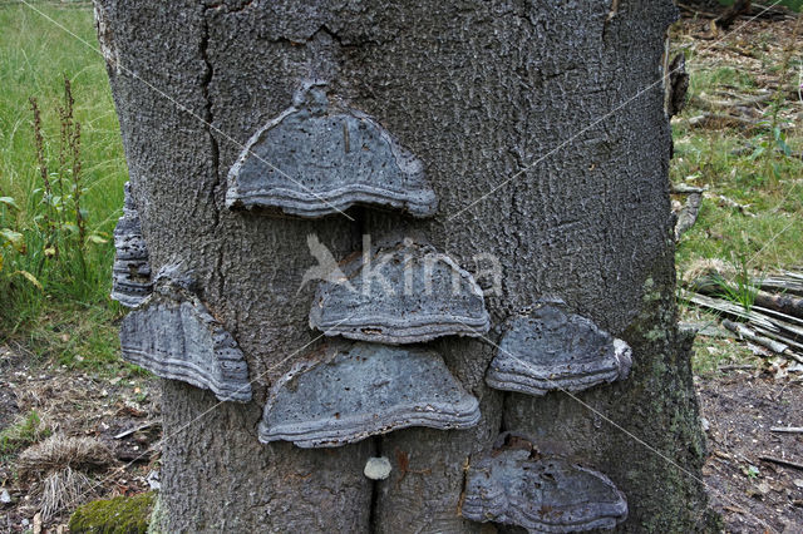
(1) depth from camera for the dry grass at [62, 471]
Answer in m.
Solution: approximately 1.6 meters
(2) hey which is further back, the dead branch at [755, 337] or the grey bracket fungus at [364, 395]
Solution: the dead branch
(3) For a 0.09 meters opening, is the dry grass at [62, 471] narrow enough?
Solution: no
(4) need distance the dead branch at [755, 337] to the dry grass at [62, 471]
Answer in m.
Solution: approximately 1.3 meters
